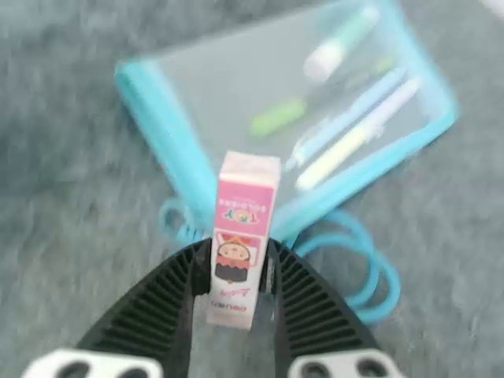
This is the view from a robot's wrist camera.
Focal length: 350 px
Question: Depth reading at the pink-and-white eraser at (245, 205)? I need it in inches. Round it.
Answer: 4 inches

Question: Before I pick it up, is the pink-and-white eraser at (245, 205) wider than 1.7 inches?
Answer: No

